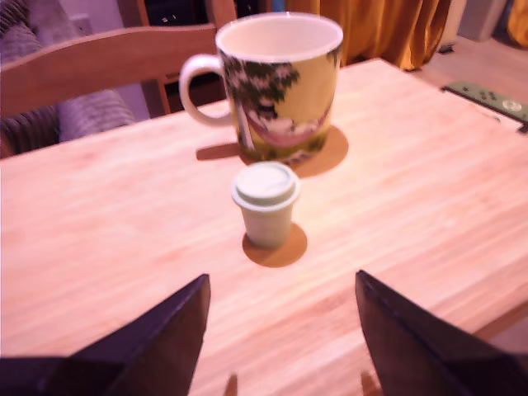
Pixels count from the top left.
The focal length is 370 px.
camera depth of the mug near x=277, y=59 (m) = 0.214
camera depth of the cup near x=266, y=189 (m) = 0.187
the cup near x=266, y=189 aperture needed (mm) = 31
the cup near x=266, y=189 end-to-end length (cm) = 4.7
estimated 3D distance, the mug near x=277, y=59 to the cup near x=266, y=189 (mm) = 80
